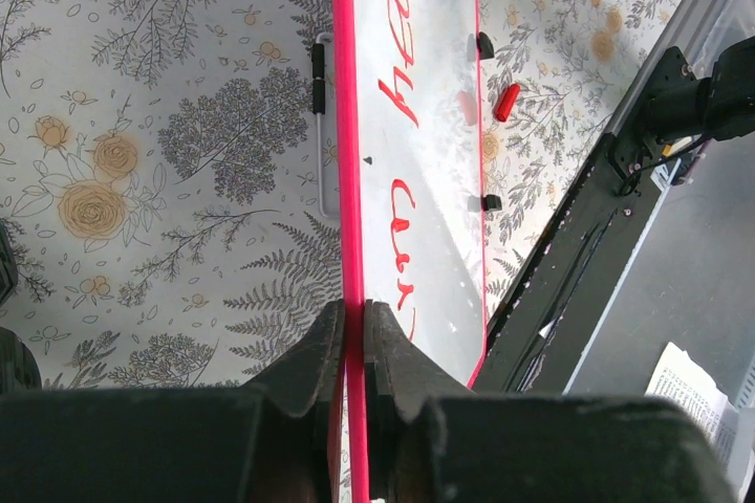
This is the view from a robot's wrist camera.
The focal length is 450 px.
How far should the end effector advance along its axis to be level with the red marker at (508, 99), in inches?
13.2 inches.
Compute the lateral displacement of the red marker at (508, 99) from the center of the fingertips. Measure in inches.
Right: 5.7 inches.
